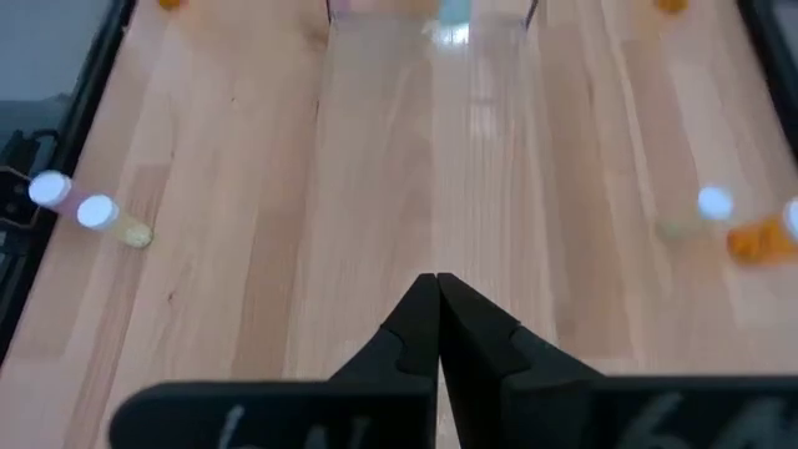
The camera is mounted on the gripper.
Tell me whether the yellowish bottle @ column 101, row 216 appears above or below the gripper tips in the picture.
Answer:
above
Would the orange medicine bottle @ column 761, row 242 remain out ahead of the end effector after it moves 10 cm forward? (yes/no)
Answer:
yes
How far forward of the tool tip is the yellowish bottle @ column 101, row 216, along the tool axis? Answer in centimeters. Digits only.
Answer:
20.0
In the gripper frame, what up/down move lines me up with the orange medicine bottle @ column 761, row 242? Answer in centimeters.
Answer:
down 7.6
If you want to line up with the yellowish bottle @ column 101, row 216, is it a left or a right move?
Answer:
left
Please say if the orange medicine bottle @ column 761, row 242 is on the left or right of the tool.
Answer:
right
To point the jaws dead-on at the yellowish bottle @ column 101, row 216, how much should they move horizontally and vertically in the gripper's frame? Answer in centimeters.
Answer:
left 24.1 / down 4.8
